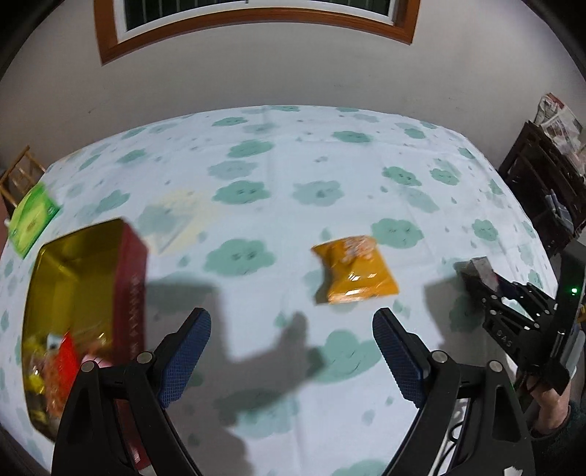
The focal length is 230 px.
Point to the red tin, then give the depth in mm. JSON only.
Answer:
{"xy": [128, 278], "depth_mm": 163}

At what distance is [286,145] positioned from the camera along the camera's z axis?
0.328 metres

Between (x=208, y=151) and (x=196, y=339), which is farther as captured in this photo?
(x=208, y=151)

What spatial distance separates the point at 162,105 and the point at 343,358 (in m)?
1.249

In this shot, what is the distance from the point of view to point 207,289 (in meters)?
0.199

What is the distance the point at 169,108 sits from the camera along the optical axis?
0.849 m

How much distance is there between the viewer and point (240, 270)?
0.694 ft

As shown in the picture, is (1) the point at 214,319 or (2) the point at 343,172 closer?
(1) the point at 214,319

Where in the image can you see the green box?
[31,217]

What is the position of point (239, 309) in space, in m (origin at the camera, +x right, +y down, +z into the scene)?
(-0.046, 0.053, 0.191)

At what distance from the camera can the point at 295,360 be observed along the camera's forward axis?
0.557ft

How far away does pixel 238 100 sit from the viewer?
0.903 m

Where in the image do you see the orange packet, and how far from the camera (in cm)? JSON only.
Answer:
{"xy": [353, 269], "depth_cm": 18.7}

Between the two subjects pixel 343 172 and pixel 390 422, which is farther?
pixel 343 172

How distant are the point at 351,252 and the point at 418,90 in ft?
4.276

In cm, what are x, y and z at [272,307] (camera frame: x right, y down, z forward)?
(-1.7, 5.1, 19.4)

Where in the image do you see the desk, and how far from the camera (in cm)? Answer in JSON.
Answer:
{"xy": [329, 164], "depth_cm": 30.5}

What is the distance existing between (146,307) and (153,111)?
1146mm

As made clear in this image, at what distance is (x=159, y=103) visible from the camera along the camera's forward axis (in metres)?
0.809

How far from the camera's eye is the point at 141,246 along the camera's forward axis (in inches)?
7.92

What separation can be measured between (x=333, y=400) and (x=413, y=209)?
0.807 feet
